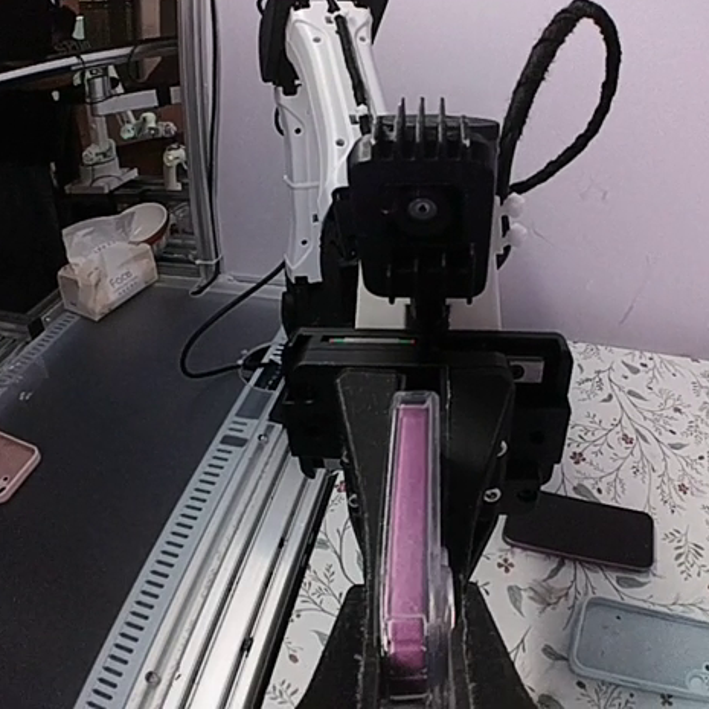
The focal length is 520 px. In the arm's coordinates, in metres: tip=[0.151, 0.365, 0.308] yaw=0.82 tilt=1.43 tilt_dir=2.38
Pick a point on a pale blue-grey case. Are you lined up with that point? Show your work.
Pale blue-grey case: at (625, 644)
Where the gripper would land if lowered vertically: below the image
Gap right in the image ≈ 0.200 m
Gap up in the image ≈ 0.104 m
Image right, in the arm's axes = (cos(yaw), sin(yaw)) = (cos(0.82), sin(0.82)) = (0.682, 0.731)
Image up, in the arm's axes = (-sin(yaw), cos(yaw)) = (-0.731, 0.682)
Move = gap right × image right + gap up × image up = 0.200 × (0.682, 0.731) + 0.104 × (-0.731, 0.682) = (0.060, 0.217) m
Target = tip + move = (0.151, 0.365) + (0.060, 0.217) = (0.211, 0.582) m
Length of the move = √(0.060² + 0.217²) = 0.225 m
Lined up (within 0.02 m)? 0.225 ≥ 0.02, so no
